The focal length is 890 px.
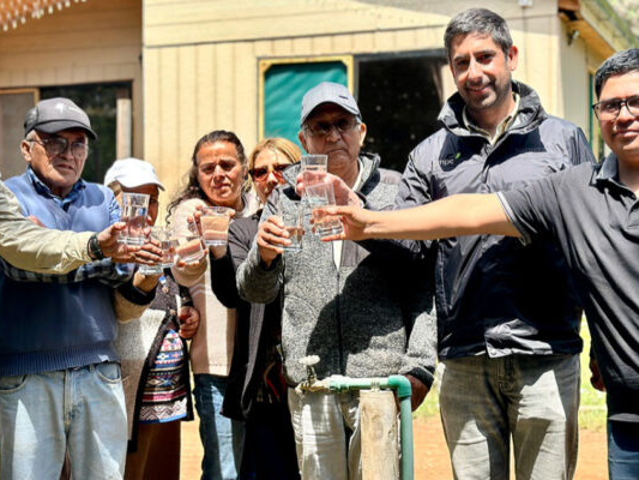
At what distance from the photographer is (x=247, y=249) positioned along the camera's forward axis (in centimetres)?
426

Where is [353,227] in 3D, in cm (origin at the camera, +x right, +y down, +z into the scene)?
(13, -5, 338)

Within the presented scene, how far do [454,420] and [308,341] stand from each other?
26.6 inches

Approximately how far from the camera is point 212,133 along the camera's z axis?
4.81m

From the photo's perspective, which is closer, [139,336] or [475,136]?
[475,136]

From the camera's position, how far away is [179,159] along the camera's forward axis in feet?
35.3

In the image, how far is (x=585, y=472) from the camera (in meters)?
6.57

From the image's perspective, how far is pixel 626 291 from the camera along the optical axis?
119 inches

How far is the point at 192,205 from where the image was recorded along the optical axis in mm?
4135

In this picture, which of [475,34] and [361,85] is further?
[361,85]

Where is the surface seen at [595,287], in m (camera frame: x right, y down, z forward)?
(0.94, 0.16, 3.10)

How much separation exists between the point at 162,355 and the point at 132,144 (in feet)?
26.4

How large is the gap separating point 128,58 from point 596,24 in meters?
5.94

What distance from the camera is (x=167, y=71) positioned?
1083 cm

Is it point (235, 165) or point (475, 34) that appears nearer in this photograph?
point (475, 34)

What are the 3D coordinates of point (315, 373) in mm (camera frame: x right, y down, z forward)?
(-15, 543, 3627)

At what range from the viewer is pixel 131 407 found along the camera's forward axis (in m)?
4.43

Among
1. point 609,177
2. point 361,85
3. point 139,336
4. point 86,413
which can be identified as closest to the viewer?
point 609,177

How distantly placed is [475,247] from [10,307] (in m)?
1.97

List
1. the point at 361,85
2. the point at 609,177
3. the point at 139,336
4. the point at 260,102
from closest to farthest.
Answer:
the point at 609,177
the point at 139,336
the point at 260,102
the point at 361,85

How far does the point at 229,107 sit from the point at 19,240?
7.12 meters

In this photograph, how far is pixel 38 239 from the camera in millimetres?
3660

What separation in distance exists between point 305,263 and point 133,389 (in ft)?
4.33
